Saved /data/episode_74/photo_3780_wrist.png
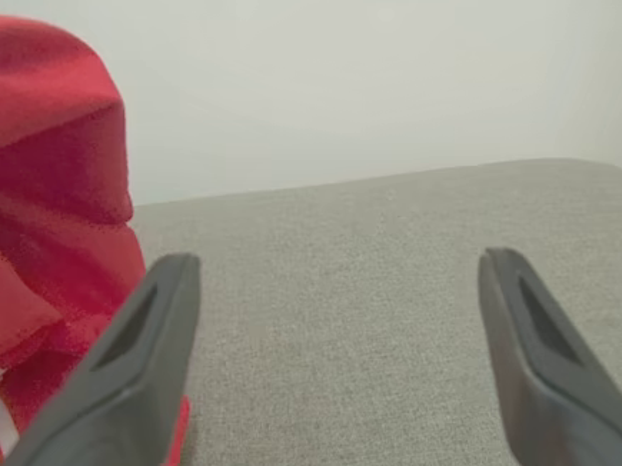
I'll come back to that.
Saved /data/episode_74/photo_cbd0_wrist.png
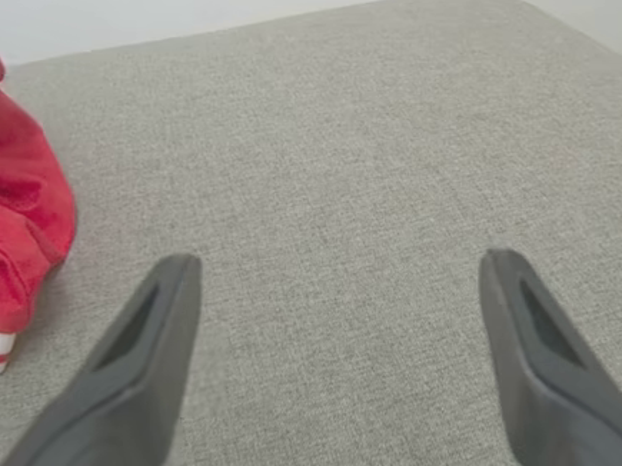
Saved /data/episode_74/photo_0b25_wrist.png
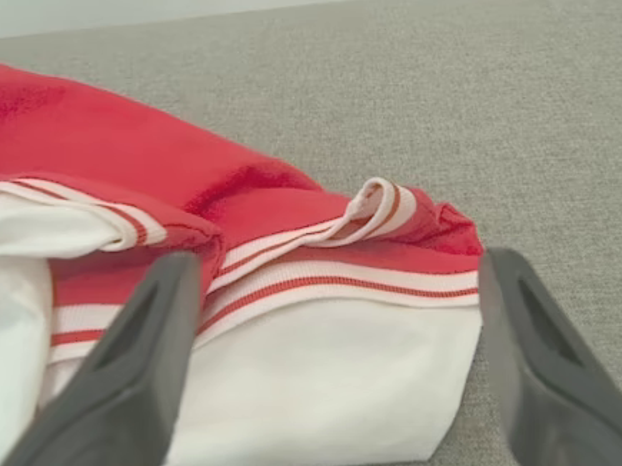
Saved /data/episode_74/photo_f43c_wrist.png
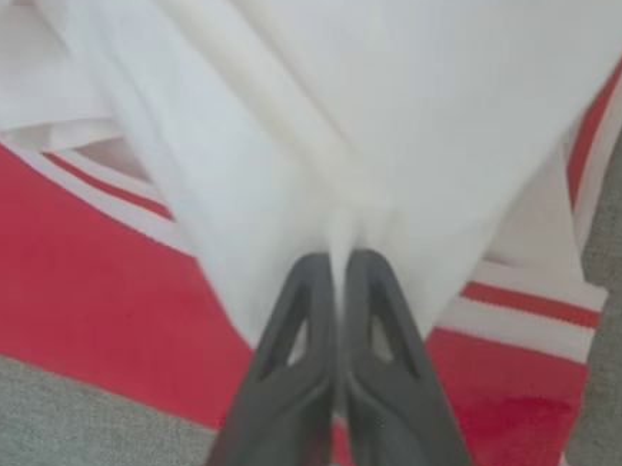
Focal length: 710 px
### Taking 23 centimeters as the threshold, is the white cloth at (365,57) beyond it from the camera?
nope

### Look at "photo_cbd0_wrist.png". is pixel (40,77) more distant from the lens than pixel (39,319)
yep

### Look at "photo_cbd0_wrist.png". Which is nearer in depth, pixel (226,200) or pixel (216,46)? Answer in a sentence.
I'd say pixel (226,200).

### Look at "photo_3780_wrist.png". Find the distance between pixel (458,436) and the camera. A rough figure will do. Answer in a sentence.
It's 29 centimeters away.

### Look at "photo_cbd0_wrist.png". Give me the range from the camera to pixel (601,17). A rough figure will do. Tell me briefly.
77 centimeters from the camera.

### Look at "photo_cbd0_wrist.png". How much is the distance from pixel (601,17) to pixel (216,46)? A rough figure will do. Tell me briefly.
50 centimeters or so.

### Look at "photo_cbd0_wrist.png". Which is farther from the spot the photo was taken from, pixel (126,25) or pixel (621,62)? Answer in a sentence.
Pixel (126,25) is the more distant one.

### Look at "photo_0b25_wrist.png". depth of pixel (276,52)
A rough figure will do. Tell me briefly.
Estimated at 39 centimeters.

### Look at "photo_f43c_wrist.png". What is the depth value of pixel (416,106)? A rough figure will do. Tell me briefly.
Close to 13 centimeters.

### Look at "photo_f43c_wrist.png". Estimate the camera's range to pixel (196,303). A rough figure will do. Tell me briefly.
Depth: 18 centimeters.

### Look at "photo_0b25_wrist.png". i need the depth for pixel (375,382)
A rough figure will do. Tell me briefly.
Depth: 19 centimeters.

